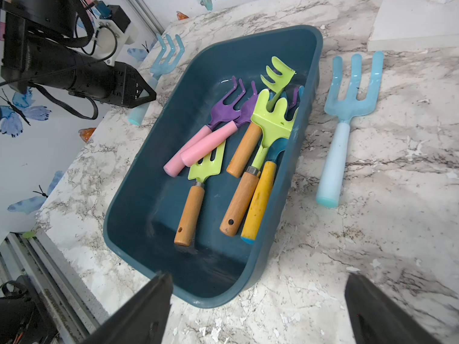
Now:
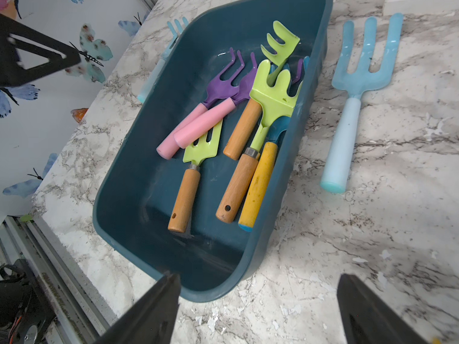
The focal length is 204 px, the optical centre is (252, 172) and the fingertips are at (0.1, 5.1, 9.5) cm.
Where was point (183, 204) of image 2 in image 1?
[189, 218]
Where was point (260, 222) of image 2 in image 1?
[262, 235]
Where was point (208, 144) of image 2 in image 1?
[212, 163]
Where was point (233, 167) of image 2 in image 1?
[235, 184]
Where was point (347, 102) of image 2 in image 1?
[338, 126]
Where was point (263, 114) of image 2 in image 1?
[263, 136]
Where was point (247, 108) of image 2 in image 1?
[248, 130]
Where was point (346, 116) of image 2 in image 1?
[337, 138]
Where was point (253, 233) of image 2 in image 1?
[255, 245]
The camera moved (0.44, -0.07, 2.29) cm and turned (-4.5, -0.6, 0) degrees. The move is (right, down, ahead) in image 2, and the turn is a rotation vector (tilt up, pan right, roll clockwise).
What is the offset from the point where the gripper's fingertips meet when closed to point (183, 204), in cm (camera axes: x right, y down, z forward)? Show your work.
Match in image 1: (189, 218)
Lens distortion: small
With the camera's turn undone = (189, 218) rotated by (4.5, 0.6, 0) degrees = (192, 201)
Shift in x = 192 − 183 = 9 px, too small to triangulate
Depth by eye ≈ 26.7 cm
Right of the camera ≈ -9.0 cm
Down from the camera ≈ 3.9 cm
From the fingertips = (right, down, depth) − fingertips = (-9.0, 3.9, 26.7) − (0.1, 5.1, 9.5) = (-9.1, -1.2, 17.2) cm
Is that point where the fingertips would close? no
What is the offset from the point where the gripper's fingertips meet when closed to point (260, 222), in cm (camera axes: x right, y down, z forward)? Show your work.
Match in image 1: (262, 235)
Lens distortion: small
With the camera's turn undone = (262, 235) rotated by (4.5, 0.6, 0) degrees = (264, 218)
Shift in x = 264 − 260 = 4 px, too small to triangulate
Depth by eye ≈ 16.4 cm
Right of the camera ≈ 0.7 cm
Down from the camera ≈ 3.8 cm
From the fingertips = (right, down, depth) − fingertips = (0.7, 3.8, 16.4) − (0.1, 5.1, 9.5) = (0.6, -1.3, 6.9) cm
Is that point where the fingertips would close? no
